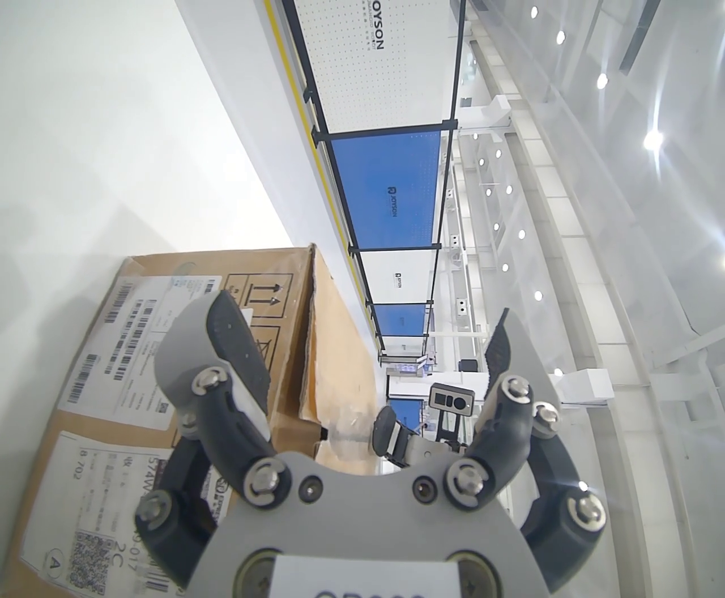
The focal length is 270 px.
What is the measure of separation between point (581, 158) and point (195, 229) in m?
6.291

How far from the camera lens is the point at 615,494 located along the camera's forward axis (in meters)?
3.648

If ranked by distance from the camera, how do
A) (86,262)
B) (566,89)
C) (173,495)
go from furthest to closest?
(566,89), (86,262), (173,495)

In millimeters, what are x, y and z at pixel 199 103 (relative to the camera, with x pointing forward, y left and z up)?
(280, 186, 213)

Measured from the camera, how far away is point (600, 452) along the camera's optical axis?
4013 millimetres

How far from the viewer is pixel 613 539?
139.45 inches

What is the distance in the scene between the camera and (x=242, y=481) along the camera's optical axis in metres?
0.061

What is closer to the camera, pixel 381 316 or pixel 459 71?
pixel 459 71

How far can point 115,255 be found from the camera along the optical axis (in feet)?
0.664

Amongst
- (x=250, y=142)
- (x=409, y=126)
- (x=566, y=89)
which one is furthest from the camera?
(x=566, y=89)

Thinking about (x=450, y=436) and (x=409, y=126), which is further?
(x=409, y=126)

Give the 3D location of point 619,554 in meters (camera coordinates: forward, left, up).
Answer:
(3.360, -3.606, -3.702)

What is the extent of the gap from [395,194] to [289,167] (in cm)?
116.5

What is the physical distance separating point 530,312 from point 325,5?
18.737ft

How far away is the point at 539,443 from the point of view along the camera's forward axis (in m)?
0.074

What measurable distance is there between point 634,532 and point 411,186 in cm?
545.1

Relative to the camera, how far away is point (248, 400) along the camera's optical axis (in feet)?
0.254

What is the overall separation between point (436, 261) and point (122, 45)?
3.503m

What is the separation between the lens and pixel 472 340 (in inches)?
244.86

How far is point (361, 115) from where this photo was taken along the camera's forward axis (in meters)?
2.089

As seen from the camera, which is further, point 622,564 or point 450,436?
point 622,564

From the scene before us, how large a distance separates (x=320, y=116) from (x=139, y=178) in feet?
7.675

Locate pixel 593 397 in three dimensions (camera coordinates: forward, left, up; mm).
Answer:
(3826, -3291, -1454)
